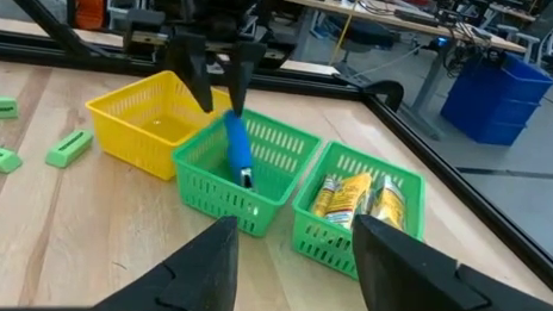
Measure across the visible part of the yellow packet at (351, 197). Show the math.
True span ≈ 2.9 cm
Edge pixels: (337, 191), (365, 204)
Span in pixels = sqrt((365 - 337)^2 + (204 - 191)^2) = 31 px
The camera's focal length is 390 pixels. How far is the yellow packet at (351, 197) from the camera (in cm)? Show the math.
Distance from the camera = focal length * true span / span in pixels = 390 * 2.9 / 31 = 36.5 cm
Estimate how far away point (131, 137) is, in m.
0.389
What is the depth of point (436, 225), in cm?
45.8
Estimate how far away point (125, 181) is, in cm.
39.7
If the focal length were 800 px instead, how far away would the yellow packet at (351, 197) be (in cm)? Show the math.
Distance from the camera = focal length * true span / span in pixels = 800 * 2.9 / 31 = 74.8 cm
